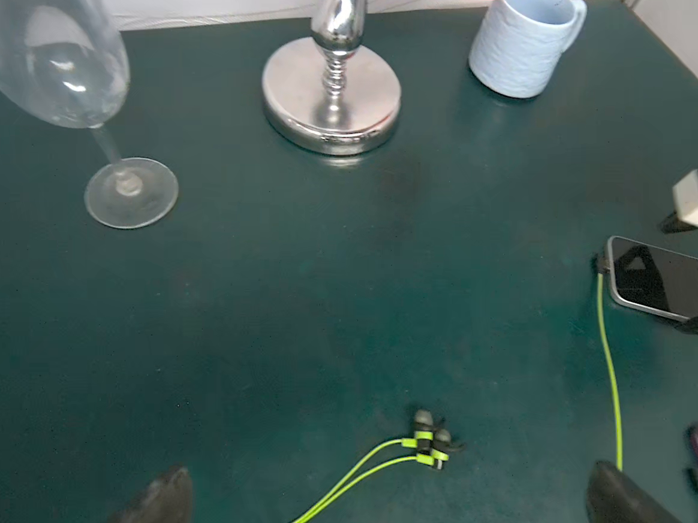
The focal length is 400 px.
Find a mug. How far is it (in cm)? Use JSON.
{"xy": [532, 25], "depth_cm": 42.3}
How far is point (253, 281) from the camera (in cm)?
32.6
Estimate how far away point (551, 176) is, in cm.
44.0
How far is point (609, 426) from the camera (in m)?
0.320
